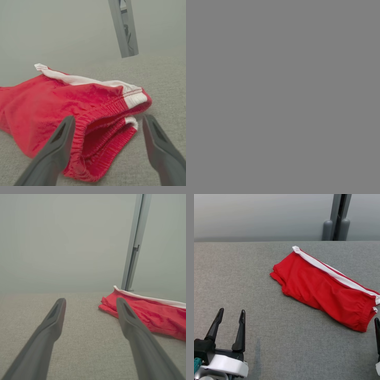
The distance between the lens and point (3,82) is 0.813 m.
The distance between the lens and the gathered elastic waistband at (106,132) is 0.165 m.
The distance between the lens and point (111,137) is 0.168 m.
